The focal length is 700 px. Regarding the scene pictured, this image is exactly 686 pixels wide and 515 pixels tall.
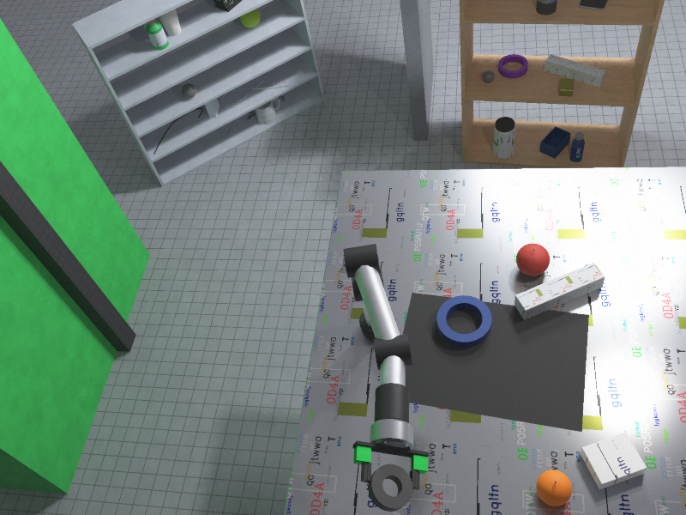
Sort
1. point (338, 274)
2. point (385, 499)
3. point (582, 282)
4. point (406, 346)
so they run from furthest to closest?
point (338, 274), point (582, 282), point (406, 346), point (385, 499)

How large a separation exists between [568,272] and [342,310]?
1.643 feet

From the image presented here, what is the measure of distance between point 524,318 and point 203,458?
1157 mm

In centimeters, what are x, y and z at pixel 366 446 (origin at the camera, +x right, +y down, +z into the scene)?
(3.7, 29.8, 110.0)

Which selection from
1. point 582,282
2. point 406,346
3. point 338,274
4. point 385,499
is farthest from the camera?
point 338,274

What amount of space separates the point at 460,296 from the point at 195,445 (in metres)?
1.094

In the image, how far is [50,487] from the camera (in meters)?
2.106

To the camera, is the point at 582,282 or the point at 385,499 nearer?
the point at 385,499

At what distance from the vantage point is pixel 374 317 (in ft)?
4.017

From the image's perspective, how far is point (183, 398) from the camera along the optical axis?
7.455 ft

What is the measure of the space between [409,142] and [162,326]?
1192 millimetres

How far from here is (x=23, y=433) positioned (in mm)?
1927

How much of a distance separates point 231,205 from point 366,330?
1401 millimetres

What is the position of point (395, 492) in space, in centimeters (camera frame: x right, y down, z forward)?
(9.8, 43.8, 130.5)

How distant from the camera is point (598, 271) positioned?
147.0cm

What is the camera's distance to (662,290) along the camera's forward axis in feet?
4.809

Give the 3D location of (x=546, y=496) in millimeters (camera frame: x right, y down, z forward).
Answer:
(355, 416, 1217)

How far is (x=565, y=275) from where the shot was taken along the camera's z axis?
4.842 ft

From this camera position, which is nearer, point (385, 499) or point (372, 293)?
point (385, 499)

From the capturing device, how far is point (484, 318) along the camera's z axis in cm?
146.3

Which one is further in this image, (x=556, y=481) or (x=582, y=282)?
(x=582, y=282)

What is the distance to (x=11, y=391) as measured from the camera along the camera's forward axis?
1.875 m

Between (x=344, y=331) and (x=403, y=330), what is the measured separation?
5.08 inches
